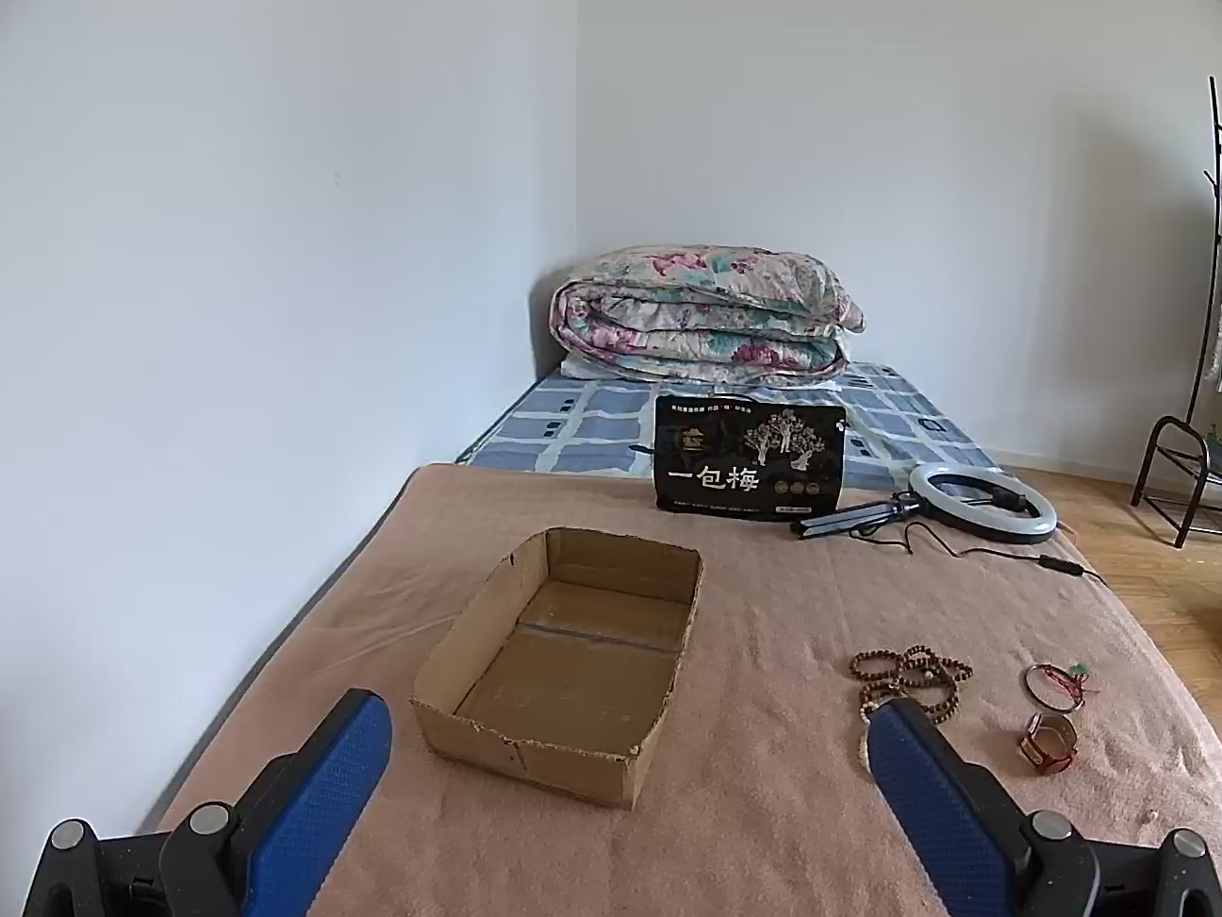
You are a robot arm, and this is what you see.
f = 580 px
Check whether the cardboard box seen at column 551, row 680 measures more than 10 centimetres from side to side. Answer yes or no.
Yes
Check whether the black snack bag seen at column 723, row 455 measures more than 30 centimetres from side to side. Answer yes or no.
No
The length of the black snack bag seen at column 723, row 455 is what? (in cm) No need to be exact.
24 centimetres
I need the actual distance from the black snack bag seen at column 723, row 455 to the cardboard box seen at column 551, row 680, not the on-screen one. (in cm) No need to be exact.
37 centimetres
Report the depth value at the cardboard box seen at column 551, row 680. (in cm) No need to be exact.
47 centimetres
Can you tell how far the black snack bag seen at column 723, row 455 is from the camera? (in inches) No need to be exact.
28 inches
